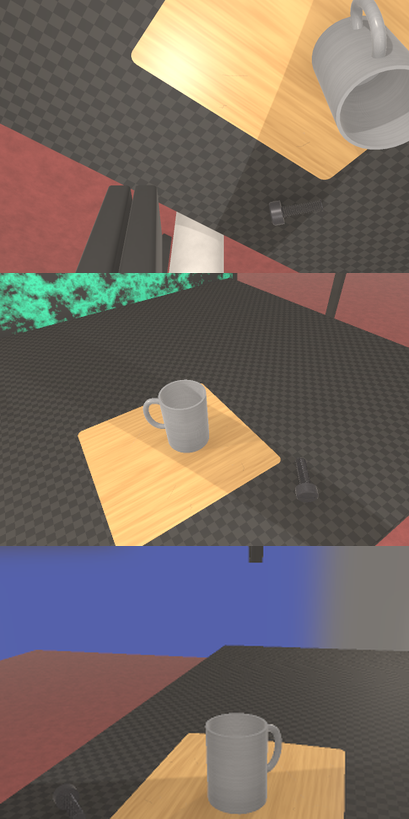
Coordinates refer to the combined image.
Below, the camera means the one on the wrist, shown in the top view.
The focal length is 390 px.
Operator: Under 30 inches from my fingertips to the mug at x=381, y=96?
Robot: yep
